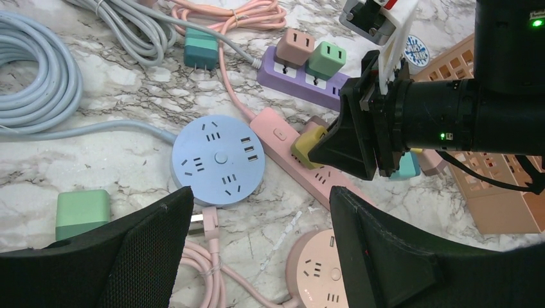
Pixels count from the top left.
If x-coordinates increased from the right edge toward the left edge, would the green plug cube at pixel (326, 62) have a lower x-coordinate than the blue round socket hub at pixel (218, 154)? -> yes
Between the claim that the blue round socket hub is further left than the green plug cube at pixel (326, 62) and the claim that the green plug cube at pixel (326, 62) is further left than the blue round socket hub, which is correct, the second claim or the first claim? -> the first claim
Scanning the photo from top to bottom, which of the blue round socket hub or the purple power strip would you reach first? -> the purple power strip
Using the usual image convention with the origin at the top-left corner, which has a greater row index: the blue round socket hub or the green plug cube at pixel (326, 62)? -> the blue round socket hub
